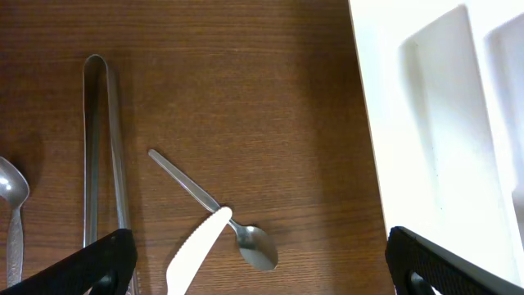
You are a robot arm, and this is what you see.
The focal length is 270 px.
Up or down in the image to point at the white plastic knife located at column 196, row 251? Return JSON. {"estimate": "down"}
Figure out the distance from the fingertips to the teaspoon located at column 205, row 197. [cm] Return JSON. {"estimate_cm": 13.9}
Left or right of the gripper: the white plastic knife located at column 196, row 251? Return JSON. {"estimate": "left"}
